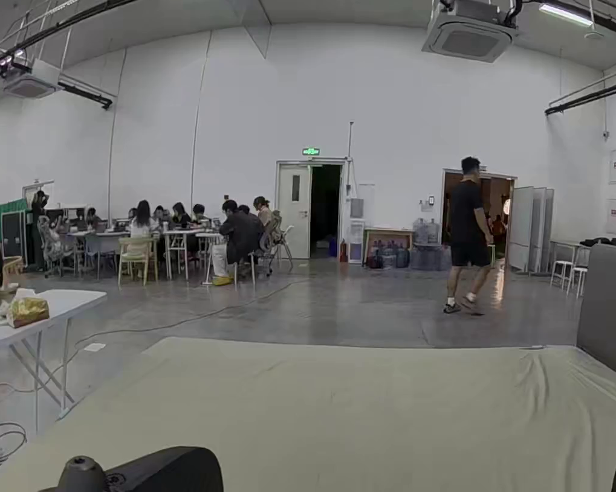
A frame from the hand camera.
Question: The spot at (112, 224) vs the spot at (467, 7): is the first one nearer the camera?
Answer: Nope.

Question: Where along the depth axis is the spot at (600, 142), counting from the camera?
Answer: 5.88 meters.

Question: Quick sanity check: the spot at (342, 48) more than 10 meters out from the camera?
Answer: Nope.

Question: depth of the spot at (595, 306)
Answer: 1.10 meters.

Question: Camera distance of the spot at (471, 84)?
Answer: 6.38 meters.

Question: please estimate depth for the spot at (203, 436)
Answer: 0.82 meters.

